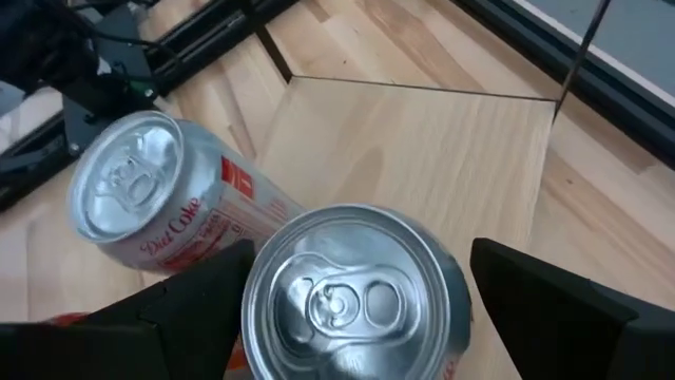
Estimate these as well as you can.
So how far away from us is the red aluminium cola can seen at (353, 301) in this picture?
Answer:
83 mm.
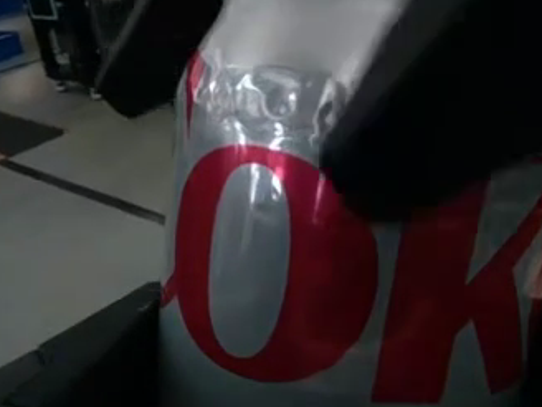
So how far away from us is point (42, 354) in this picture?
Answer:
72 mm.
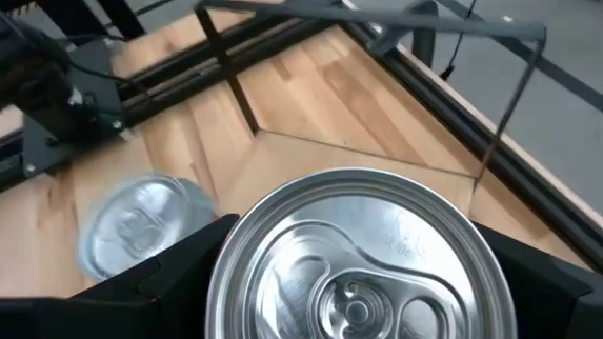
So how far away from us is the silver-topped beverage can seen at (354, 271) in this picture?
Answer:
66 mm.
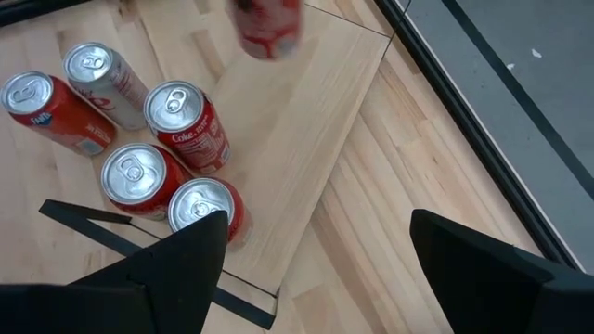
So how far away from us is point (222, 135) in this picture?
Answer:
346 mm.
